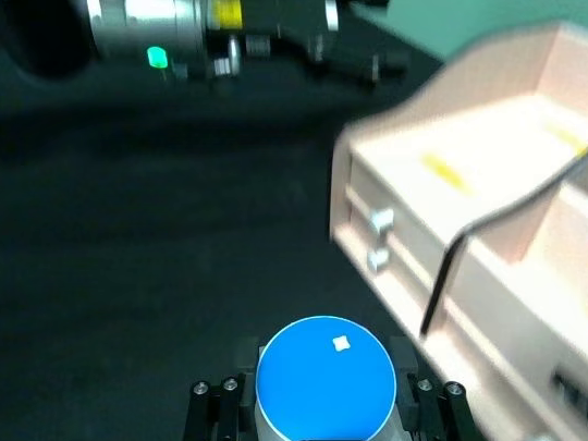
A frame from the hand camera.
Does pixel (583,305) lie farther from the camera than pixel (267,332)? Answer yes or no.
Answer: No.
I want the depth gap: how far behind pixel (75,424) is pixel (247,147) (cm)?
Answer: 19.8
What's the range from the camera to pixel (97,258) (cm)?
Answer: 32.4
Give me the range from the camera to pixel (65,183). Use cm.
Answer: 39.3
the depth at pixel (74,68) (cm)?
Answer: 32.0
